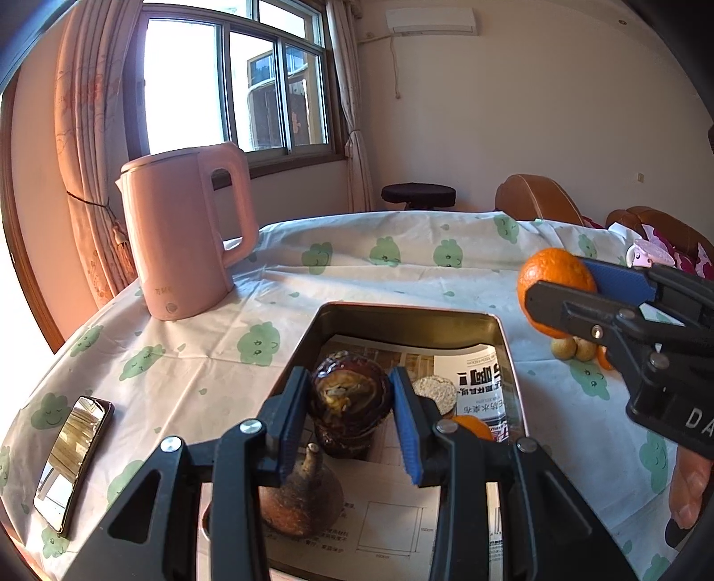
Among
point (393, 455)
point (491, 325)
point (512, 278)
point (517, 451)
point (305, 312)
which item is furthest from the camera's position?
point (512, 278)

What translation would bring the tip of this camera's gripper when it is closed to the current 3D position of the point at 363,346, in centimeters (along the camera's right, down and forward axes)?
(1.3, 0.1, 11.0)

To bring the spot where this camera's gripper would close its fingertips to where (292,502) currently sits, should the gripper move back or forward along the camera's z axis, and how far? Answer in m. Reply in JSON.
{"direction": "back", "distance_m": 0.033}

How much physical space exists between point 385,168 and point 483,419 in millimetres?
2556

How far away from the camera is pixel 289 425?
8.0 cm

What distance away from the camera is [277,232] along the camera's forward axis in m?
0.408

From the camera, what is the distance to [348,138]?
2.005m

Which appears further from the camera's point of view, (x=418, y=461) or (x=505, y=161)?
(x=505, y=161)

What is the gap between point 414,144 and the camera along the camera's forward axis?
2097 millimetres

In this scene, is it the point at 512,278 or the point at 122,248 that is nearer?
the point at 512,278

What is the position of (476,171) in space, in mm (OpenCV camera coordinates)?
(1125, -1187, 2014)

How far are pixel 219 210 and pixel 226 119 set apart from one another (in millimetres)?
513

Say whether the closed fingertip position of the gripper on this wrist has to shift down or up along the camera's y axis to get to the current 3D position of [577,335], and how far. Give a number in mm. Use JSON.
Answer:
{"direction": "up", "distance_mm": 24}

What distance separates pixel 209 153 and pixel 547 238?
0.513 m

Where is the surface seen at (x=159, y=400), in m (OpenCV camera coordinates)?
(-0.174, 0.087, 0.195)

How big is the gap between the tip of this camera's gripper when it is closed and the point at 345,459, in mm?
67

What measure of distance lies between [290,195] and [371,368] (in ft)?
5.488

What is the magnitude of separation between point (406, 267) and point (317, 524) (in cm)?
31.8

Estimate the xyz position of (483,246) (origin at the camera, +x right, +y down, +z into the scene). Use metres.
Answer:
(0.200, -0.088, 0.365)

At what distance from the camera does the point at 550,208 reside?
3.264ft

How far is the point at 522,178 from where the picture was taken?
1.188 m

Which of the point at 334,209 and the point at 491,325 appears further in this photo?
the point at 334,209

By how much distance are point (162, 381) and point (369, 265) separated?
291 millimetres

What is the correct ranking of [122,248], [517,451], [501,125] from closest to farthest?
[517,451] → [122,248] → [501,125]

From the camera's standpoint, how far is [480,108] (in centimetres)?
168.8

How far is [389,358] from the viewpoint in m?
0.230

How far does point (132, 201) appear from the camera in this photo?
0.756ft
